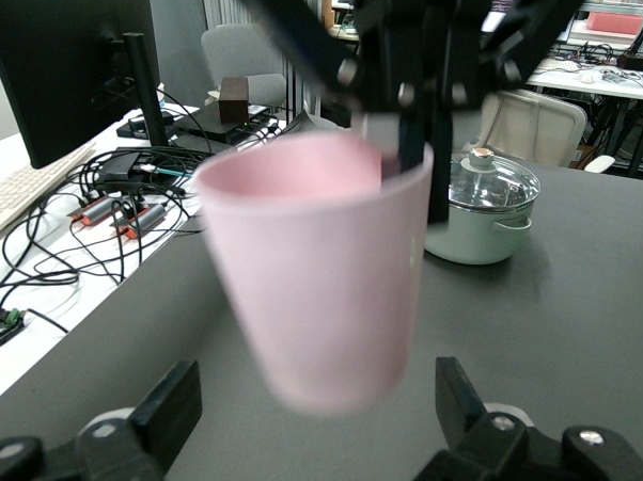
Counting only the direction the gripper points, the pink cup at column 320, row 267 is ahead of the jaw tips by 1.9 cm.
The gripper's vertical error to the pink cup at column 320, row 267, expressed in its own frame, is 4.5 cm up.
